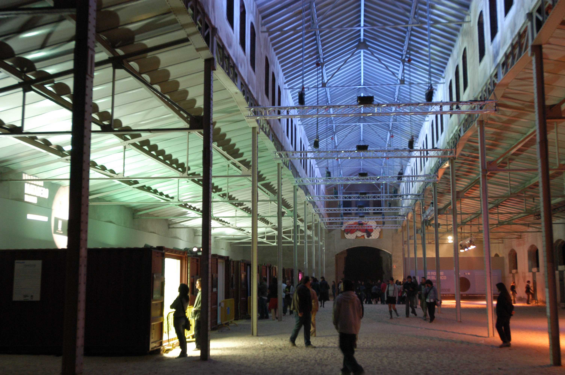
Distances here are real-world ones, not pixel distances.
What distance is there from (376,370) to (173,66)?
342 inches

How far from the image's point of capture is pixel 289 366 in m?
10.4

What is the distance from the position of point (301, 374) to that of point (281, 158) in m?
13.5

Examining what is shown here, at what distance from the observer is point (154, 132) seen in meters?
12.4

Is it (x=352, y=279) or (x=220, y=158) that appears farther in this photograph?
(x=352, y=279)

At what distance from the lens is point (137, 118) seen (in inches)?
647

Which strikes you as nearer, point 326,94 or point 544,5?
point 544,5

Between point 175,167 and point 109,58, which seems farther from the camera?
point 175,167

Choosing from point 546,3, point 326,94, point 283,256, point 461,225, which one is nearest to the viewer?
point 546,3

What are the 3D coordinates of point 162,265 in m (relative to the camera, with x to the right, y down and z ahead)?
(-2.85, 1.85, 12.73)

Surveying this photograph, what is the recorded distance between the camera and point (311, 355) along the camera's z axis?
38.7 feet

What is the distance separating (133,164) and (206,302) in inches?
447

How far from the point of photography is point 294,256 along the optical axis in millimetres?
26422

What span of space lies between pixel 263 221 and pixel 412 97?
17.8 meters

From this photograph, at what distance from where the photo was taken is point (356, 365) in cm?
823

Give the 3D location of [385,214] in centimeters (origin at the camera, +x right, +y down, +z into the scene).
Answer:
(1032, 276, 5381)

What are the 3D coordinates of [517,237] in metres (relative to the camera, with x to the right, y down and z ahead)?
(19.30, 4.08, 44.16)

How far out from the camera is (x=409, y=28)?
21.0 meters

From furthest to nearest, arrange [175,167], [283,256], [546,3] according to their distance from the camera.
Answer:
1. [283,256]
2. [175,167]
3. [546,3]

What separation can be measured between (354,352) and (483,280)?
34562 mm

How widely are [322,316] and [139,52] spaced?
15635 millimetres

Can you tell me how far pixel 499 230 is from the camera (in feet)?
145

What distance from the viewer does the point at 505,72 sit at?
44.0 feet
